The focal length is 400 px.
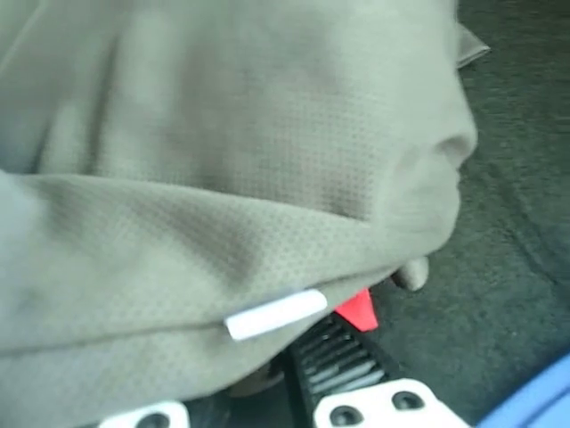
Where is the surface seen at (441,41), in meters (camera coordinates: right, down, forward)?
(0.049, -0.057, 0.134)

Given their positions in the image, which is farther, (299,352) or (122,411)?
(299,352)

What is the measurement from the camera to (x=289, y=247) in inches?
4.04

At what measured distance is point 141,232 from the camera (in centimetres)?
10.6

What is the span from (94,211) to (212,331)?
4.5 cm

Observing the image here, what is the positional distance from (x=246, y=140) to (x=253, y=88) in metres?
0.018

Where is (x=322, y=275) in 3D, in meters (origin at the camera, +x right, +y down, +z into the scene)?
(0.008, 0.016, 0.107)

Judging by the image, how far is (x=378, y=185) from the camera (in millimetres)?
117

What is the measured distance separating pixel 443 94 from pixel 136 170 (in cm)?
10.8

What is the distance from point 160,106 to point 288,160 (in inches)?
2.36

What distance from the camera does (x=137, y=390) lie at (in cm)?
9.3

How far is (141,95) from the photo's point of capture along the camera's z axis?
0.501 feet

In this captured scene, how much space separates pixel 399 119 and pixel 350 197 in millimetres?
30

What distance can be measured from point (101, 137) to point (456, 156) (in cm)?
13.0

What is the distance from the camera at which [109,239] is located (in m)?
0.104

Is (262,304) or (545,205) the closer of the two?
(262,304)

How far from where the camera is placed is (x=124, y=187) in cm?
11.3

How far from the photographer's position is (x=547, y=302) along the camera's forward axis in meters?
0.123

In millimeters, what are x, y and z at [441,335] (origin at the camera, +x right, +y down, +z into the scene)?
(45, 37, 123)

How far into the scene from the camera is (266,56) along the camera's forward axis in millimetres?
131
